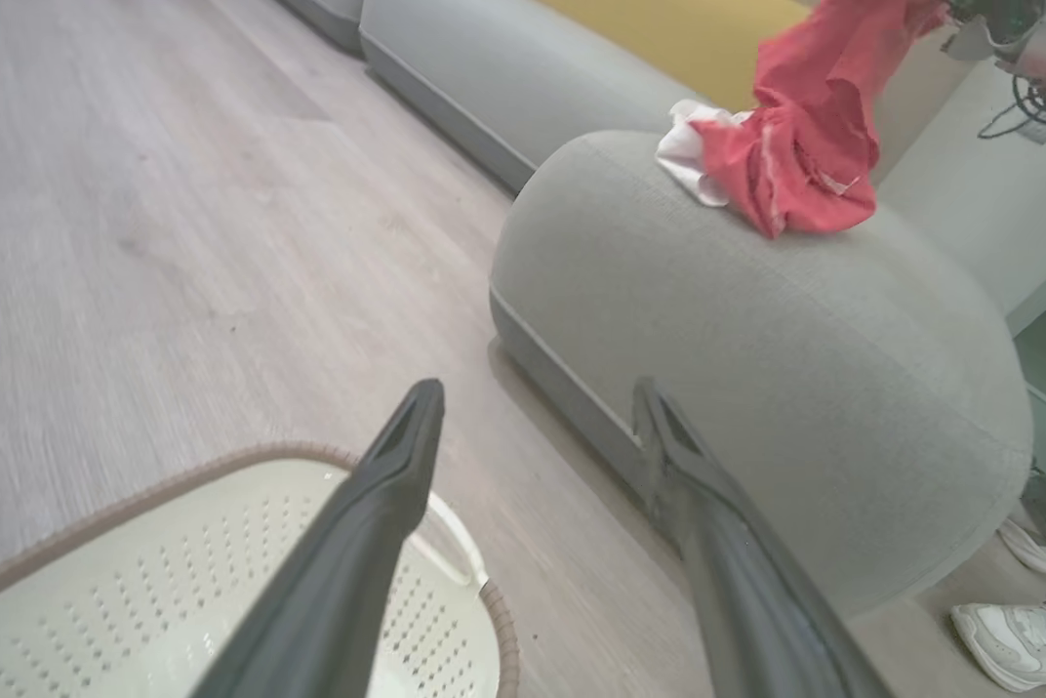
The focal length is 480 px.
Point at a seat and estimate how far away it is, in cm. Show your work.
Pixel: (761, 369)
Edges: (516, 200), (1014, 502)
Span in pixels = sqrt((1014 - 516)^2 + (502 - 200)^2) = 582 px
Physical span: about 56.1 cm
Depth = focal length * physical span / span in pixels = 480 * 56.1 / 582 = 46.3 cm
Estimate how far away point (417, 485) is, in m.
0.09
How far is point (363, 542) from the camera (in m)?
0.07
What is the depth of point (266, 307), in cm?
62.5
